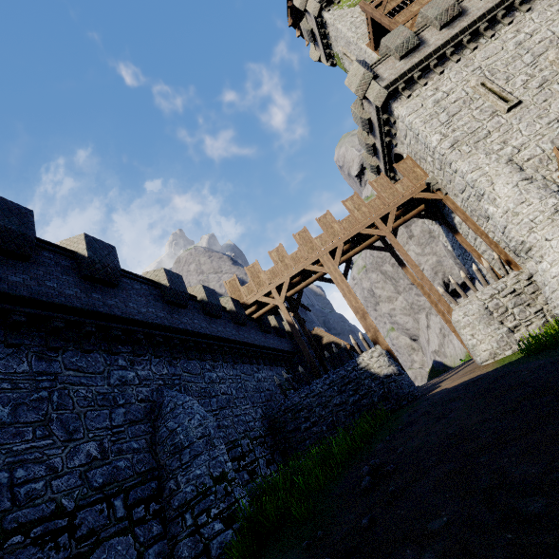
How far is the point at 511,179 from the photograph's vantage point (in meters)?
13.2

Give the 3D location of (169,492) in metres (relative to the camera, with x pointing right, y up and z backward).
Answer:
(-3.26, -6.32, -9.22)

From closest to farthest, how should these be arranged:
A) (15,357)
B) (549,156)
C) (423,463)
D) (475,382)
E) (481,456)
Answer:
(481,456)
(423,463)
(15,357)
(475,382)
(549,156)

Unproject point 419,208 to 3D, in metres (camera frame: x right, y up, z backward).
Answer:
(9.71, 4.92, -20.62)

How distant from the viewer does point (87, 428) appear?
8.46 meters

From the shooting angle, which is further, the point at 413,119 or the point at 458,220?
the point at 458,220

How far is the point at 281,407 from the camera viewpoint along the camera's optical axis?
17220mm

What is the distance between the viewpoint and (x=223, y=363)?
16555mm

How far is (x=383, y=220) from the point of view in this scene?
65.7ft

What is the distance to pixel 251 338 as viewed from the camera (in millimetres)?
20550

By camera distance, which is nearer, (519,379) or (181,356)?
(519,379)

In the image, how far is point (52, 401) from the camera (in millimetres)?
8084

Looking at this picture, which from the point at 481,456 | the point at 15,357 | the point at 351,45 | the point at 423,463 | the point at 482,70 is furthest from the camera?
the point at 351,45

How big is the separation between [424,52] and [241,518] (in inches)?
909

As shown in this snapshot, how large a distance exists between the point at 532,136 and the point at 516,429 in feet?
46.7

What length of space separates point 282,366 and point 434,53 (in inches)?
873

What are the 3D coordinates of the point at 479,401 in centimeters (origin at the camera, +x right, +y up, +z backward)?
(560, -341, -839)

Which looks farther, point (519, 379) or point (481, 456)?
point (519, 379)

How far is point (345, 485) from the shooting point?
8165 mm

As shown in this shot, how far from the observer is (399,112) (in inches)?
670

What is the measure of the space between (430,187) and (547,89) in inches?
254

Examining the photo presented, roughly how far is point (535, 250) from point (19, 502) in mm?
18403

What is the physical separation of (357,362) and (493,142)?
12747mm
